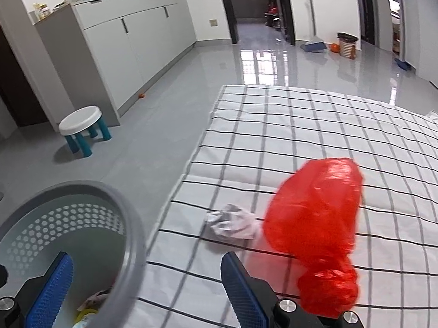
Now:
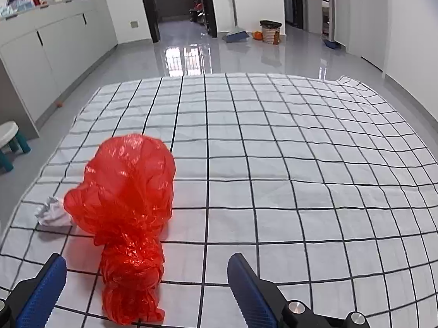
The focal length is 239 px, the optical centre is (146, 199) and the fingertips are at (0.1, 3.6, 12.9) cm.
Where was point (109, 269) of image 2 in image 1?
[325, 292]
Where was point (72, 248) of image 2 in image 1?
[252, 264]
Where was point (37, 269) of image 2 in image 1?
[210, 286]
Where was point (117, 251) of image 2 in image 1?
[332, 275]
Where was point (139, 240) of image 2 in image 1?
[345, 265]
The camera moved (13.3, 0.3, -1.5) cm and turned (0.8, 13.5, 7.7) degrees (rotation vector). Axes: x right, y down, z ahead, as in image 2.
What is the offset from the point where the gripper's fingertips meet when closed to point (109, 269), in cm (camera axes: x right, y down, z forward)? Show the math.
Same point in image 1: (325, 292)
Lens distortion: too large to triangulate
Estimated depth ≈ 17.1 cm
Right of the camera ≈ -2.8 cm
Down from the camera ≈ 5.1 cm
Offset = (right, down, depth) − fingertips = (-2.8, 5.1, 17.1) − (0.1, 3.6, 12.9) = (-2.9, 1.5, 4.2) cm
Is that point where the fingertips would close? no
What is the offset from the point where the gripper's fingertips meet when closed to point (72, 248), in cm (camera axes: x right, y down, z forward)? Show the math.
Same point in image 1: (252, 264)
Lens distortion: too large to triangulate
Estimated depth ≈ 23.5 cm
Right of the camera ≈ -7.7 cm
Down from the camera ≈ 5.0 cm
Offset = (right, down, depth) − fingertips = (-7.7, 5.0, 23.5) − (0.1, 3.6, 12.9) = (-7.8, 1.4, 10.6) cm
Is that point where the fingertips would close? no
